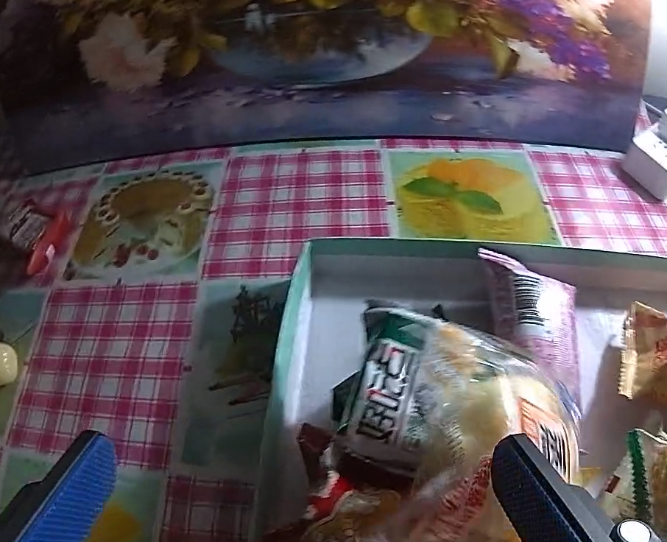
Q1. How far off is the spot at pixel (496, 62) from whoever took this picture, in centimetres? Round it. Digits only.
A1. 31

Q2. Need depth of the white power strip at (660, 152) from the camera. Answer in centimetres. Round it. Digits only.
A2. 30

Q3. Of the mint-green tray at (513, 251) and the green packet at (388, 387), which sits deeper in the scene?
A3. mint-green tray

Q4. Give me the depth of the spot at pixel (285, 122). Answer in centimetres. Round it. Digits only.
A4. 35

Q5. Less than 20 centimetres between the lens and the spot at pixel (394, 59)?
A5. no

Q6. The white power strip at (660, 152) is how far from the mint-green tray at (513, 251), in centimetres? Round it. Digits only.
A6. 20

